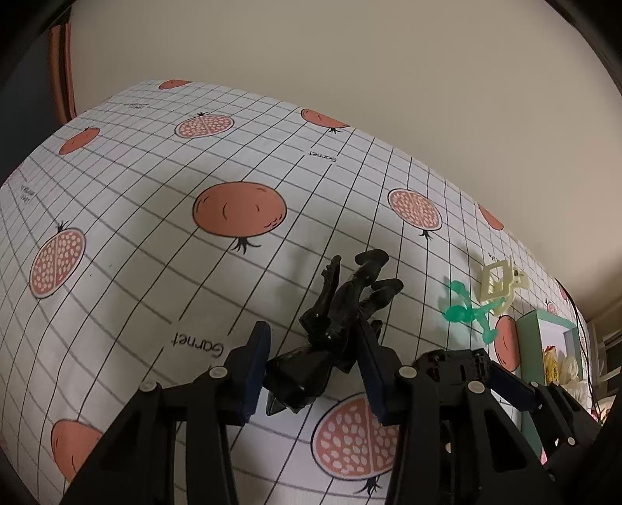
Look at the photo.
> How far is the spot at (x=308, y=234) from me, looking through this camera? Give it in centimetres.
17.3 cm.
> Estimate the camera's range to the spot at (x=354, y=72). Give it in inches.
10.2 in.
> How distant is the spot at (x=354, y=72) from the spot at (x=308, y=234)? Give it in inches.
11.2 in.
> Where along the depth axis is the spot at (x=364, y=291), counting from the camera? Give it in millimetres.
143 mm.
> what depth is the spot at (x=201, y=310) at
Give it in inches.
4.9 in.
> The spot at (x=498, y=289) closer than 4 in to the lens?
No.
